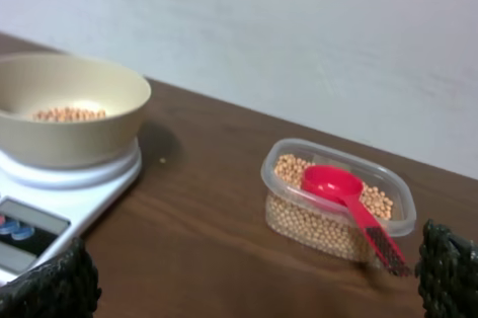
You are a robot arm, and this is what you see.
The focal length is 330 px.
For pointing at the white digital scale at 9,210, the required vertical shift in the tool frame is down.
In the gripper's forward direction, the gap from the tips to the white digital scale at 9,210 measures 6.3 inches.
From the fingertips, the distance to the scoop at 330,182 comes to 11.0 inches.
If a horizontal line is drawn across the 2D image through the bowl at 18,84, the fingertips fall below it.
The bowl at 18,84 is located 15.0 inches from the end effector's fingertips.
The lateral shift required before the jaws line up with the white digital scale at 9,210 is 8.1 inches to the left.
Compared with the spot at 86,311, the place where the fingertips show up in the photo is higher.
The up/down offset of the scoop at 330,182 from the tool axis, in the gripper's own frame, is 4.4 inches down.
